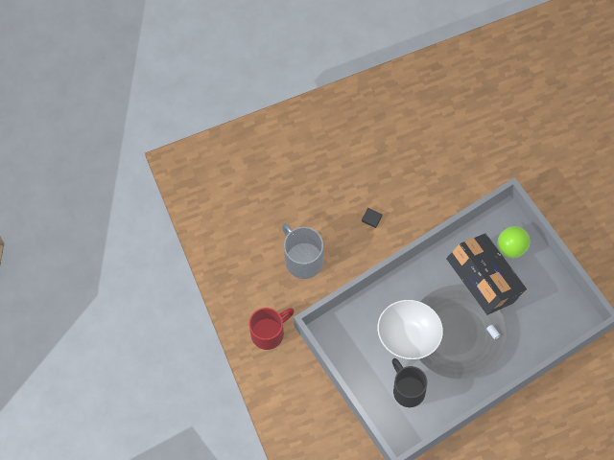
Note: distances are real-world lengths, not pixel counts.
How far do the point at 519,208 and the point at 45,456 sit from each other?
1404 mm

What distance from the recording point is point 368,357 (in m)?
4.033

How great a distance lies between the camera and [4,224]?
15.864 ft

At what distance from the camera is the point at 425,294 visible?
13.385ft

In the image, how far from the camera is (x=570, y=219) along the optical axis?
413.7 cm

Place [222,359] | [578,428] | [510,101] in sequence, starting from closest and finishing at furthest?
1. [578,428]
2. [510,101]
3. [222,359]

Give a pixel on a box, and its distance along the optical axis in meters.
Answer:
(485, 273), 3.995 meters

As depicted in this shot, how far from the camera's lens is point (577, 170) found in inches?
164.46

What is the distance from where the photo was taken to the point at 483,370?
13.107 feet

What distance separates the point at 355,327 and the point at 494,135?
1.871 ft

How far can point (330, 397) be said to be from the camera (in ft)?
13.147

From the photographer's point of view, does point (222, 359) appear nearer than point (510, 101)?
No

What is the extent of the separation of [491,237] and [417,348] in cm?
32.7

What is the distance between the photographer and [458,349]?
4.032 metres

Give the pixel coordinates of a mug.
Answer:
[302, 251]

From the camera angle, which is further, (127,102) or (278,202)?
(127,102)

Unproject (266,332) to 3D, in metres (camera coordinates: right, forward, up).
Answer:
(-0.092, 4.056, -0.230)

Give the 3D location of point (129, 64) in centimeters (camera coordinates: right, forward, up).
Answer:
(-49.3, 498.6, 45.8)

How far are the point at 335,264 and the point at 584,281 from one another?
22.19 inches
